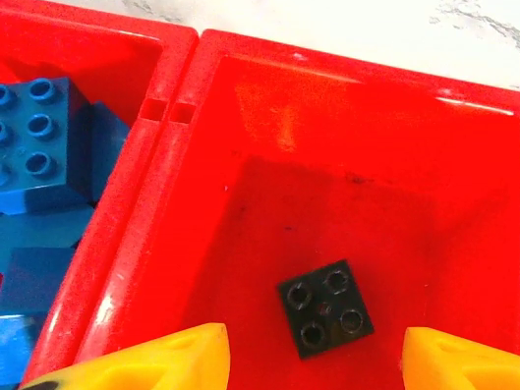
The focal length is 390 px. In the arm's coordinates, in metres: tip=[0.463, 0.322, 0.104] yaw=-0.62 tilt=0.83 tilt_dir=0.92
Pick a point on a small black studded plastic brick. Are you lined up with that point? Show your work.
Small black studded plastic brick: pixel (324, 306)
Where the gripper would land if it went straight down: (311, 351)
Error right in the picture ≈ 0.005 m
Error up in the picture ≈ 0.017 m
Picture right, in the arm's axes = (cos(yaw), sin(yaw)) = (cos(-0.62), sin(-0.62)) = (0.814, -0.581)
Picture up, in the arm's axes = (-sin(yaw), cos(yaw)) = (0.581, 0.814)
Move = error right × picture right + error up × picture up = 0.005 × (0.814, -0.581) + 0.017 × (0.581, 0.814) = (0.014, 0.011) m
Goal = tip + move = (0.463, 0.322) + (0.014, 0.011) = (0.477, 0.333) m
Distance to move = √(0.014² + 0.011²) = 0.018 m
Lined up (within 0.02 m)? 0.018 < 0.02, so yes
